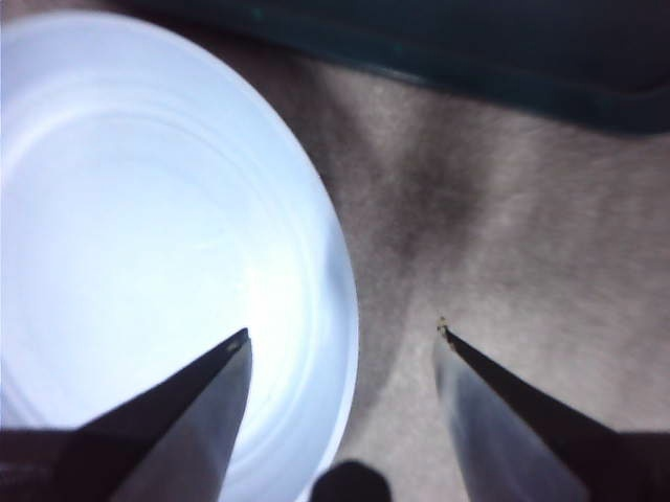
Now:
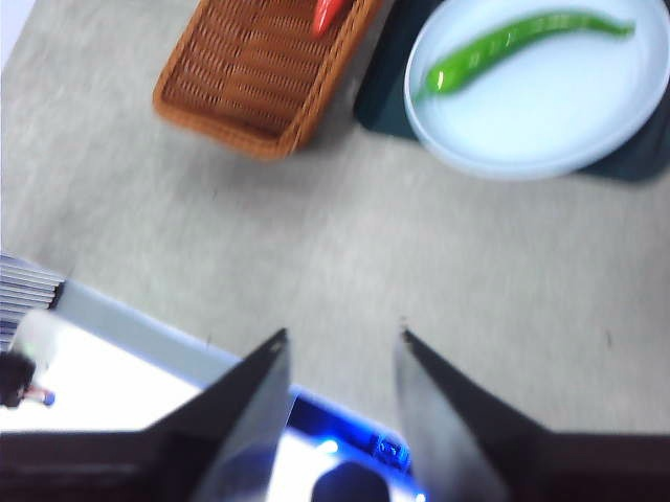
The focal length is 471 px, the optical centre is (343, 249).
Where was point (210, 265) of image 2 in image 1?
out of view
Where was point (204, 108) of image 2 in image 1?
out of view
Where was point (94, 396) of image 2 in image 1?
out of view
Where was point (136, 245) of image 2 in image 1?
out of view
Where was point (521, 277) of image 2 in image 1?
[379, 348]
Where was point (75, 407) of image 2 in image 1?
out of view
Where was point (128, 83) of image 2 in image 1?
out of view
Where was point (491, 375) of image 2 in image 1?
out of view
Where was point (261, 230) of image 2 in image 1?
out of view
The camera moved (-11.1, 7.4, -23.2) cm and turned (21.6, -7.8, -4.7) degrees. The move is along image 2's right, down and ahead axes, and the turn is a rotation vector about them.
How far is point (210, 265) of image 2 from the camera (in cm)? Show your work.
Same point in image 1: out of view, so can't triangulate
Depth ≈ 49.4 cm
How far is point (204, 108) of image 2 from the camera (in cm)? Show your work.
Same point in image 1: out of view, so can't triangulate
Depth ≈ 52.4 cm
